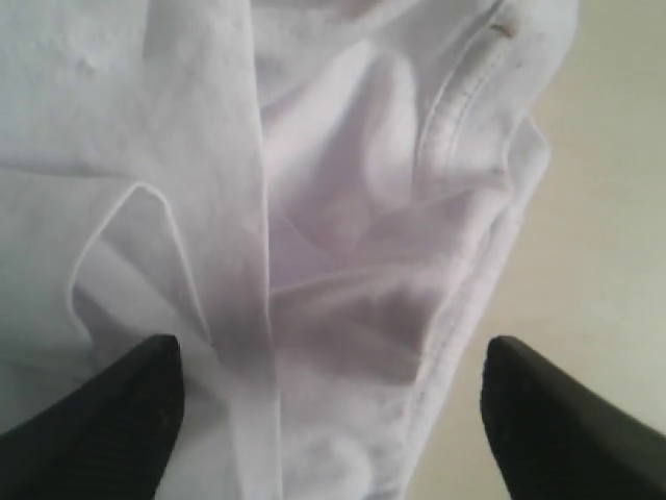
Query: How far is the surface at column 58, row 408 to the surface at column 487, row 279?
Result: 110 millimetres
Query: the camera and the surface at column 548, row 348 more than 200 millimetres apart? Reply YES or NO.
Result: NO
Query: Farther one, the surface at column 652, row 442 or the surface at column 100, row 172?
Result: the surface at column 100, row 172
Query: What distance is the surface at column 204, row 329 from the camera at?
Result: 127 millimetres
